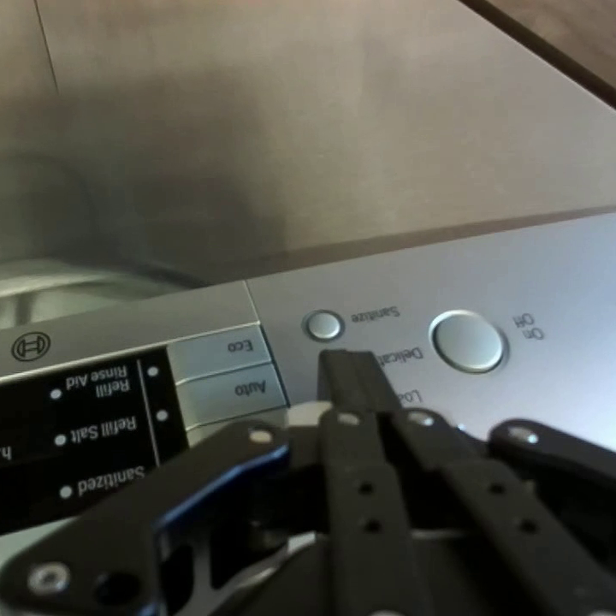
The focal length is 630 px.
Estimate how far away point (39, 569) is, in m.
0.09
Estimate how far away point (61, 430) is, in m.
0.17
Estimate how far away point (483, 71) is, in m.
0.33
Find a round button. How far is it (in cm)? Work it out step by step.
Pixel: (468, 340)
Endpoints: (437, 319), (497, 364)
Size in pixels = √((497 − 437)² + (364 − 319)²) = 75 px
Real size ≈ 2.2 cm
Depth = focal length × real size ÷ size in pixels = 630 × 2.2 ÷ 75 = 18.5 cm
